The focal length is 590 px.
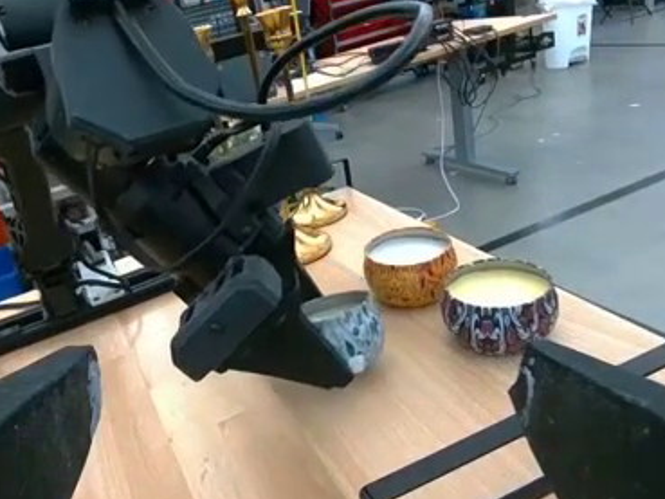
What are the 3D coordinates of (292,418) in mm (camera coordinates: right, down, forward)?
(-23, 94, 322)

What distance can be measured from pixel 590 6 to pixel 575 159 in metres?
2.561

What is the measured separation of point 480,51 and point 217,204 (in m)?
2.986

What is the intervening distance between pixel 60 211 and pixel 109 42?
52.0cm

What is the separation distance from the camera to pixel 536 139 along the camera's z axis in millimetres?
3774

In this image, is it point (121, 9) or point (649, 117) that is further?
point (649, 117)

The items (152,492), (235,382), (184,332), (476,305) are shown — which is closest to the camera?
(184,332)

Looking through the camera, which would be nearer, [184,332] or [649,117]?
[184,332]

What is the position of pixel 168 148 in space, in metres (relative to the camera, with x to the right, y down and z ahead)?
(-0.069, -0.042, 0.237)

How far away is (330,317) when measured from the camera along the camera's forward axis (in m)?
0.326

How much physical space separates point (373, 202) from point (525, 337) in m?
0.282

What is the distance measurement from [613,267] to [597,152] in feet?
4.222

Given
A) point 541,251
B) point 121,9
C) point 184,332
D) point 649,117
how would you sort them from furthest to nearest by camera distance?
point 649,117 > point 541,251 > point 184,332 > point 121,9

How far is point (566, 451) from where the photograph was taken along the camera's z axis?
9.5 cm

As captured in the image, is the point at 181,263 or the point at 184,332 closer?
the point at 184,332

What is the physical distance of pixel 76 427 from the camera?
0.088 metres

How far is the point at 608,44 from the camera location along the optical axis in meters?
5.744

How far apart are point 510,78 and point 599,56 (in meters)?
0.809

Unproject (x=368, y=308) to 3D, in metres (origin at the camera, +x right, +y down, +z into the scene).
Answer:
(0.019, 0.034, 0.338)

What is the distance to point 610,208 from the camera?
278.6 cm

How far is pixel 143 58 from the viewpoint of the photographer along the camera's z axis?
0.742 ft

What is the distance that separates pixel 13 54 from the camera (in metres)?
0.254

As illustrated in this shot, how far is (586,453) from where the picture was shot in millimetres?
91
